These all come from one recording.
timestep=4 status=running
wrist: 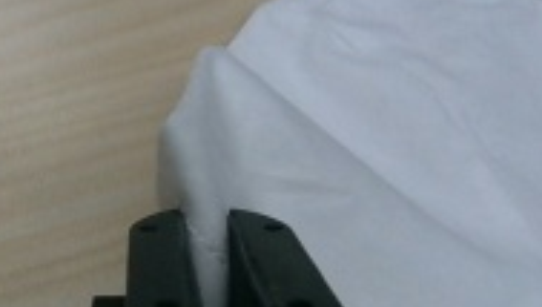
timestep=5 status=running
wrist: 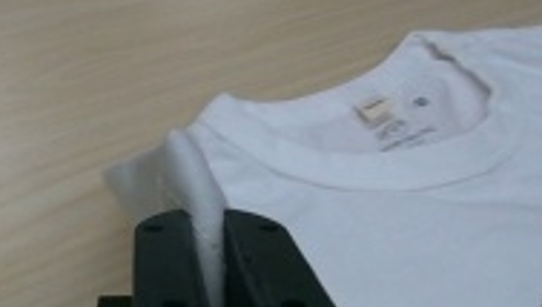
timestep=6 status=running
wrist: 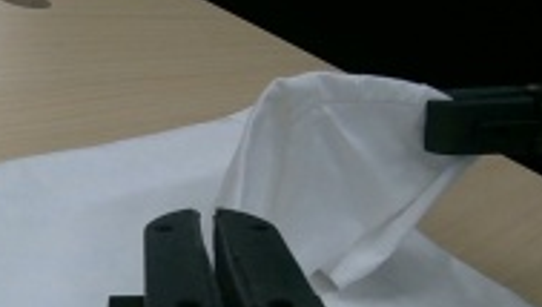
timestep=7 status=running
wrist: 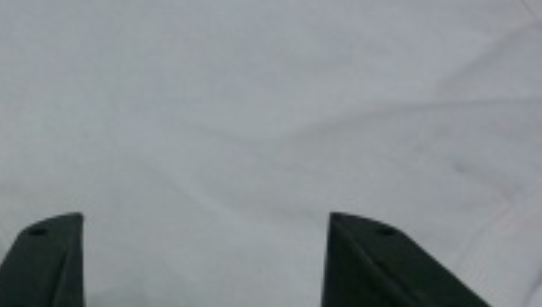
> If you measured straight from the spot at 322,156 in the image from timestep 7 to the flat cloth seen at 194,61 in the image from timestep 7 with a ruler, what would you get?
5.1 centimetres
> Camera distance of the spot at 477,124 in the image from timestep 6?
27.0 centimetres
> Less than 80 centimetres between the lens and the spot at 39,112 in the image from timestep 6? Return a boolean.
True
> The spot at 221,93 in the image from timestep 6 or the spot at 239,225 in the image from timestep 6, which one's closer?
The spot at 239,225 in the image from timestep 6
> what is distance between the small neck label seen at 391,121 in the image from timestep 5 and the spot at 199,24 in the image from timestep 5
11.5 centimetres
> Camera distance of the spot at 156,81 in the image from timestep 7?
18.7 centimetres
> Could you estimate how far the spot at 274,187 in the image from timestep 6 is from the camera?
25.5 centimetres
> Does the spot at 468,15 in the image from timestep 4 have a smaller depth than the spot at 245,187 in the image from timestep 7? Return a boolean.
False
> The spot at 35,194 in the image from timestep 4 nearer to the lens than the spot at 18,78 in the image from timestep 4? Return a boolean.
True
